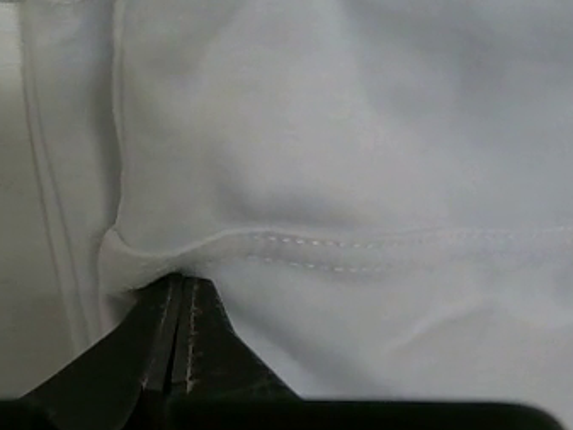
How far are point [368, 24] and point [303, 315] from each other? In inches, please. 2.7 in
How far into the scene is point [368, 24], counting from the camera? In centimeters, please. 15.3 cm
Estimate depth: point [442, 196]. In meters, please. 0.176 m
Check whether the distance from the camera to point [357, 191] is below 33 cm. yes
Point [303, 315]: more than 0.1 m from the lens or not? yes
